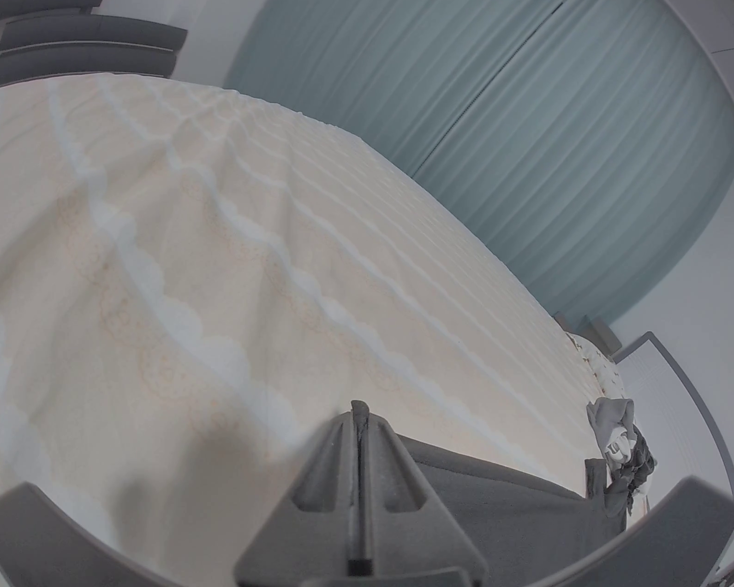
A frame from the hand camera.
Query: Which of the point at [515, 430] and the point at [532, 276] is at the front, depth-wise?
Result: point at [515, 430]
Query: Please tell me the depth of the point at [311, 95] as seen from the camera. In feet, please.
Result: 4.3
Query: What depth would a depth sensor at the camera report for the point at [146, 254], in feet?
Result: 0.3
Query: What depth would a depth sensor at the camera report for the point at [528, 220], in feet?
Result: 4.1
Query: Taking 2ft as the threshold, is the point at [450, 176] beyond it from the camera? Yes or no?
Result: Yes
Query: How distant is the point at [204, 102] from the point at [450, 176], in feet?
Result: 4.3
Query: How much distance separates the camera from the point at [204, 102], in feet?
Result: 0.9
